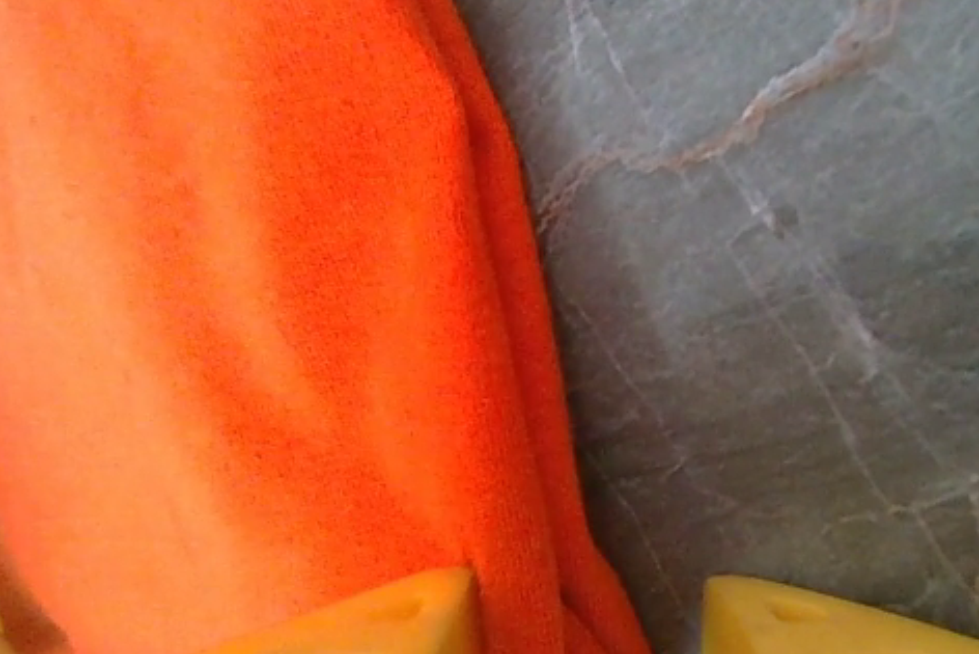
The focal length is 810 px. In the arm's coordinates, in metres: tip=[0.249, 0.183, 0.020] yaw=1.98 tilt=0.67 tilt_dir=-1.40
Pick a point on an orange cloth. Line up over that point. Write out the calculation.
Orange cloth: at (237, 335)
Spot straight below the gripper: (596, 603)
Offset right in the picture ~ -0.050 m
Offset up in the picture ~ 0.026 m
Picture right, in the arm's axes = (cos(yaw), sin(yaw)) = (cos(1.98), sin(1.98)) = (-0.398, 0.917)
Picture up, in the arm's axes = (-sin(yaw), cos(yaw)) = (-0.917, -0.398)
Move = offset right * picture right + offset up * picture up = -0.050 * (-0.398, 0.917) + 0.026 * (-0.917, -0.398) = (-0.004, -0.056) m
New position = tip + move = (0.249, 0.183) + (-0.004, -0.056) = (0.245, 0.127) m
Distance to move = sqrt((-0.004)**2 + (-0.056)**2) = 0.056 m
Already lined up (within 0.02 m)? 0.056 >= 0.02, so no
